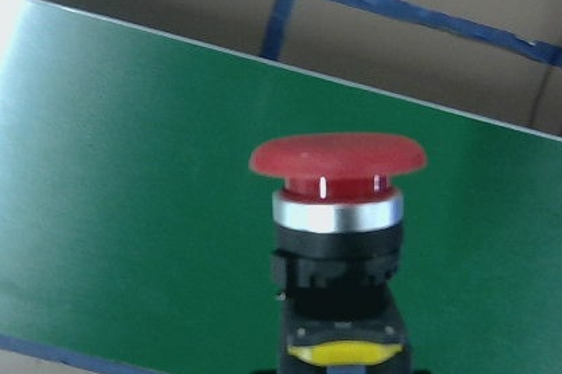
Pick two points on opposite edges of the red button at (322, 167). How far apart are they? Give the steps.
Real size ~ 4.1 cm
Edges: (251, 167), (420, 167)
Size in pixels = 420 - 251 = 169 px
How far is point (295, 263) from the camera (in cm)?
14.1
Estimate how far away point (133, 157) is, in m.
0.272
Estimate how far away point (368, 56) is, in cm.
32.9
